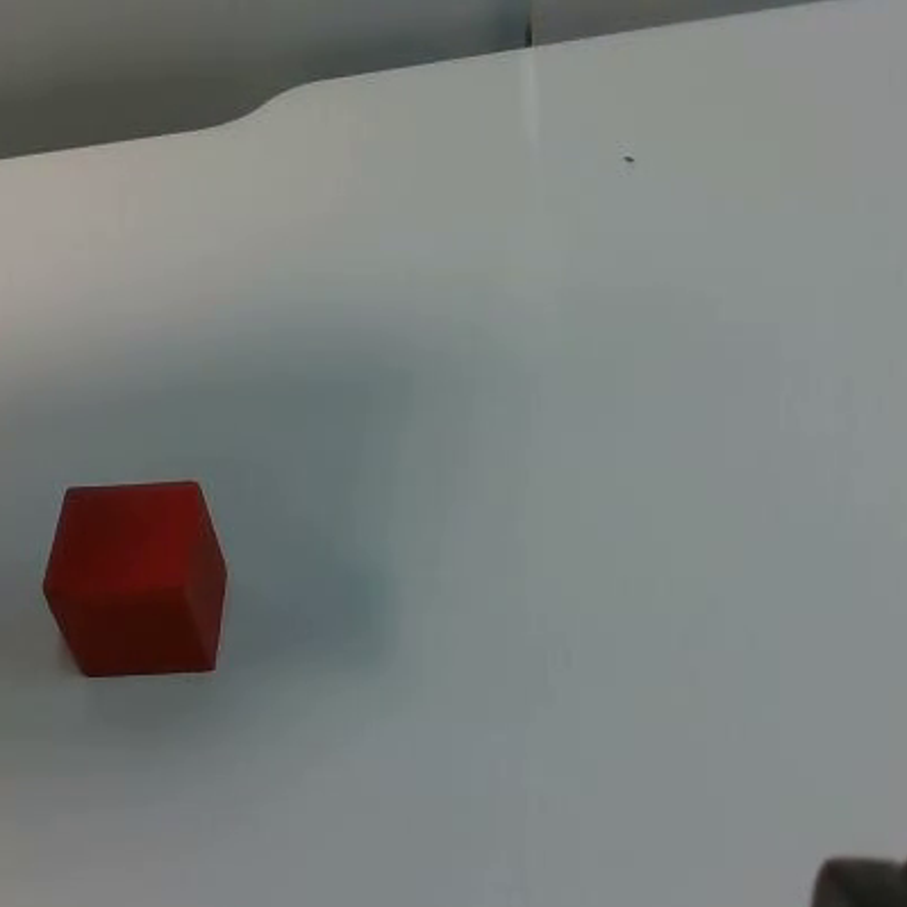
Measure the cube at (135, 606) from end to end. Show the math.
True size ≈ 6.9 cm
Endpoints: (130, 484), (139, 674)
Size in pixels = √((139 - 130)² + (674 - 484)²) = 190 px
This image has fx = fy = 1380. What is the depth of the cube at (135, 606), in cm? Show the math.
Depth = focal length × true size / size in pixels = 1380 × 6.9 / 190 = 50.1 cm
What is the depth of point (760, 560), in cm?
50.3
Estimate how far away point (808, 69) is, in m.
0.70
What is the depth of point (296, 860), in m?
0.45
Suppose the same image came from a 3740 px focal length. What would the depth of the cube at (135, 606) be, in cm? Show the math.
Depth = focal length × true size / size in pixels = 3740 × 6.9 / 190 = 135.8 cm
